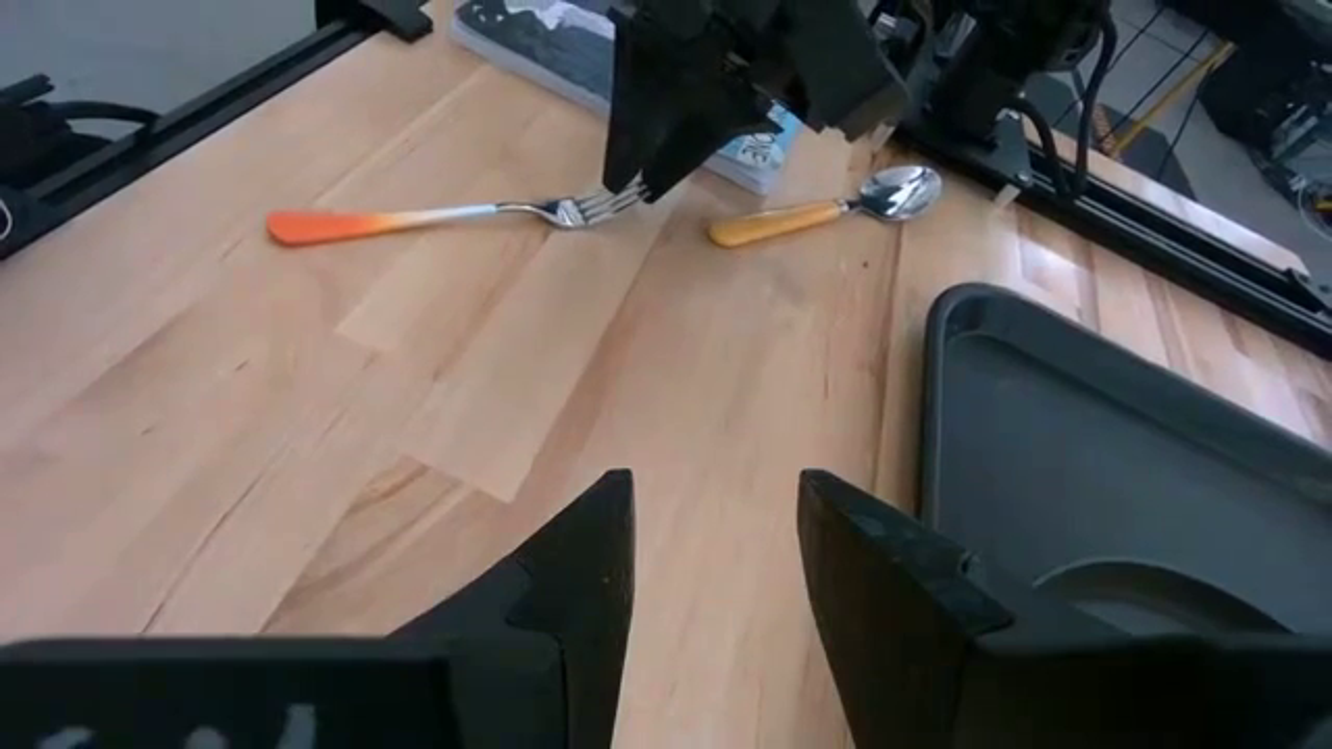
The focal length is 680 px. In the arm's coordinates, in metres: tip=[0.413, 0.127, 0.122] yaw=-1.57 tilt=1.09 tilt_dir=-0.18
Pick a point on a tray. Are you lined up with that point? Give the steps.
Tray: pixel (979, 419)
Spot straight below the gripper: (552, 703)
Error right in the image ≈ 0.209 m
Error up in the image ≈ 0.154 m
Image right, in the arm's axes = (cos(yaw), sin(yaw)) = (cos(-1.57), sin(-1.57)) = (0.001, -1.000)
Image up, in the arm's axes = (-sin(yaw), cos(yaw)) = (1.000, 0.001)
Move = error right × image right + error up × image up = 0.209 × (0.001, -1.000) + 0.154 × (1.000, 0.001) = (0.154, -0.209) m
Target = tip + move = (0.413, 0.127) + (0.154, -0.209) = (0.567, -0.082) m
Length of the move = √(0.154² + (-0.209)²) = 0.260 m
Lined up (within 0.02 m)? 0.260 ≥ 0.02, so no
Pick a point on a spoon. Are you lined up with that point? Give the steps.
Spoon: pixel (833, 207)
Spot straight below the gripper: (552, 703)
Error right in the image ≈ 0.138 m
Error up in the image ≈ 0.288 m
Image right, in the arm's axes = (cos(yaw), sin(yaw)) = (cos(-1.57), sin(-1.57)) = (0.001, -1.000)
Image up, in the arm's axes = (-sin(yaw), cos(yaw)) = (1.000, 0.001)
Move = error right × image right + error up × image up = 0.138 × (0.001, -1.000) + 0.288 × (1.000, 0.001) = (0.288, -0.138) m
Target = tip + move = (0.413, 0.127) + (0.288, -0.138) = (0.701, -0.011) m
Length of the move = √(0.288² + (-0.138)²) = 0.319 m
Lined up (within 0.02 m)? 0.319 ≥ 0.02, so no
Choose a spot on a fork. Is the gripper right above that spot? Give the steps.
Fork: pixel (448, 215)
Spot straight below the gripper: (552, 703)
Error right in the image ≈ -0.073 m
Error up in the image ≈ 0.200 m
Image right, in the arm's axes = (cos(yaw), sin(yaw)) = (cos(-1.57), sin(-1.57)) = (0.001, -1.000)
Image up, in the arm's axes = (-sin(yaw), cos(yaw)) = (1.000, 0.001)
Move = error right × image right + error up × image up = -0.073 × (0.001, -1.000) + 0.200 × (1.000, 0.001) = (0.200, 0.073) m
Target = tip + move = (0.413, 0.127) + (0.200, 0.073) = (0.613, 0.200) m
Length of the move = √(0.200² + 0.073²) = 0.213 m
Lined up (within 0.02 m)? 0.213 ≥ 0.02, so no
